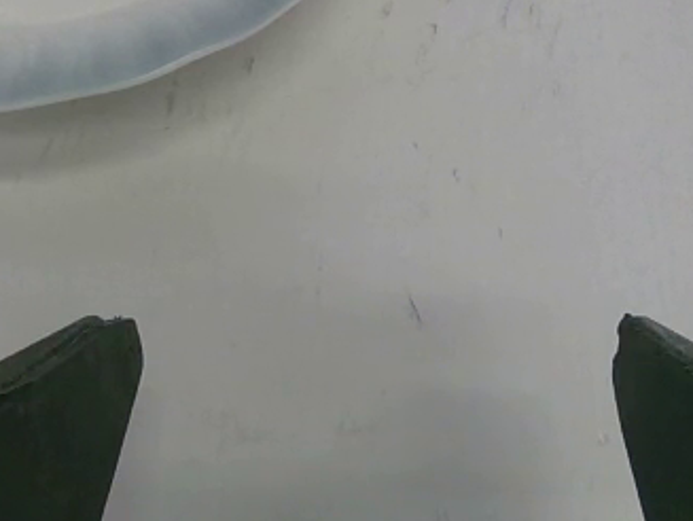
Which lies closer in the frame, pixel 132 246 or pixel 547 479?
pixel 547 479

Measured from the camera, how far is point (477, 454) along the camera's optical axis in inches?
7.76

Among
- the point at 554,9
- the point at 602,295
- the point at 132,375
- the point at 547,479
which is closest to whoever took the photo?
the point at 132,375

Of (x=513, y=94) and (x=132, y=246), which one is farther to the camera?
(x=513, y=94)

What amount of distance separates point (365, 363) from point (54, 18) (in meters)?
0.142

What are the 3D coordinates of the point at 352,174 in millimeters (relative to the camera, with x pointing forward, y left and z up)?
(232, -2, 24)

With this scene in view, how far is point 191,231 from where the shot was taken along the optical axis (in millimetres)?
223

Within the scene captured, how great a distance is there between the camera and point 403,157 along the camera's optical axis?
0.770 ft

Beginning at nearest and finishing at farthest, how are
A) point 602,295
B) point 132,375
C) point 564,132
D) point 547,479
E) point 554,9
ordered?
point 132,375 → point 547,479 → point 602,295 → point 564,132 → point 554,9

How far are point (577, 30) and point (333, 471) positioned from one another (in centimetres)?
15.6

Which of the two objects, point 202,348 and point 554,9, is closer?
point 202,348

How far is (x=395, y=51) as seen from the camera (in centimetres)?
25.2

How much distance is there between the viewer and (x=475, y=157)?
235 mm

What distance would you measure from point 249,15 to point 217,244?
0.196 feet

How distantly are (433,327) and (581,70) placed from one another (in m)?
0.098

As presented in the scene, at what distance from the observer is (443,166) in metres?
0.233

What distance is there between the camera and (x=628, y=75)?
250 millimetres

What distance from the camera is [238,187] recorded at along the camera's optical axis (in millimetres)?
230

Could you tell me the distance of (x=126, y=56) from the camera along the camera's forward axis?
0.657 feet

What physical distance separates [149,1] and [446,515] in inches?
5.82

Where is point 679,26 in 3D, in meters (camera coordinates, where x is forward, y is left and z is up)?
(0.259, -0.106, 0.075)

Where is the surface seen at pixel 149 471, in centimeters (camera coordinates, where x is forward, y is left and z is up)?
(19.5, 4.5, -4.9)

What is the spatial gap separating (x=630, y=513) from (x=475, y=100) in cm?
12.2
